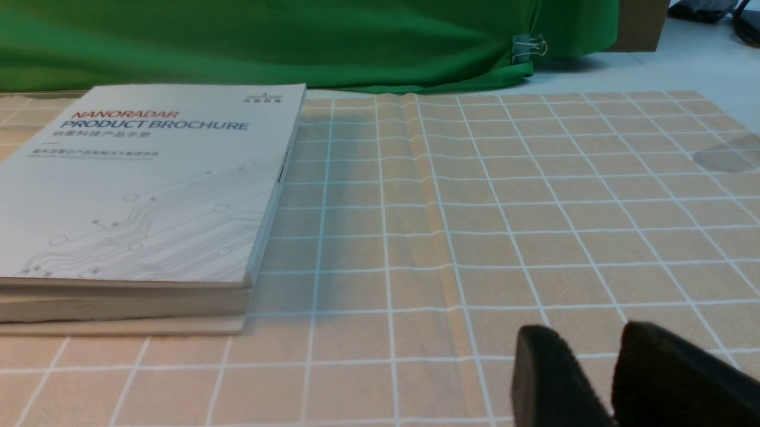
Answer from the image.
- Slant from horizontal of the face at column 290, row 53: 90°
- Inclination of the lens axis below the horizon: 35°
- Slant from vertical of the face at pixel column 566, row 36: 5°
